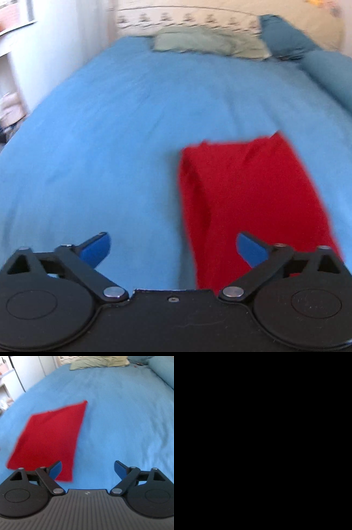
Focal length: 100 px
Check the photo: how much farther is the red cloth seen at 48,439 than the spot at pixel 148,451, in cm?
6.5
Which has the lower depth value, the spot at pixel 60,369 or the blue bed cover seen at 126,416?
blue bed cover seen at 126,416
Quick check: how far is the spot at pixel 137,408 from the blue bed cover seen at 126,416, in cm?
7.8
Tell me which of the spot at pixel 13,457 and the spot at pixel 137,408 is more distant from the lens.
spot at pixel 137,408
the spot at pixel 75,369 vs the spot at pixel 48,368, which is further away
spot at pixel 48,368
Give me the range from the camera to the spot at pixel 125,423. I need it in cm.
28.6
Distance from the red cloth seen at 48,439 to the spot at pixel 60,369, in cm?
121.9
